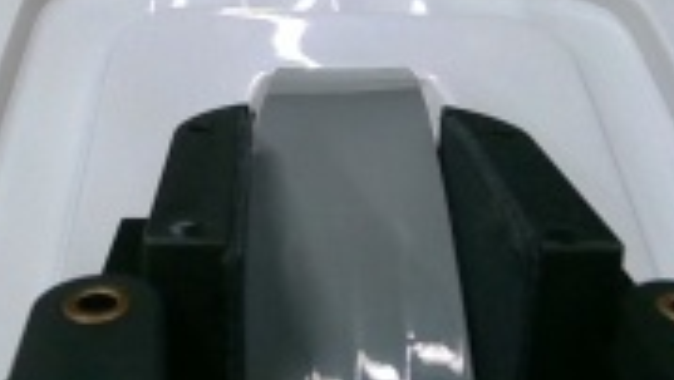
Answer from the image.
### Where along the depth axis is point column 585, row 291, counting from the camera?
About 7.4 centimeters.

### From where this photo was taken, how far away is point column 197, row 235?
About 7.2 centimeters.

### Now determine: point column 107, row 321 or point column 9, row 291, which is farther from the camera?
Point column 9, row 291.

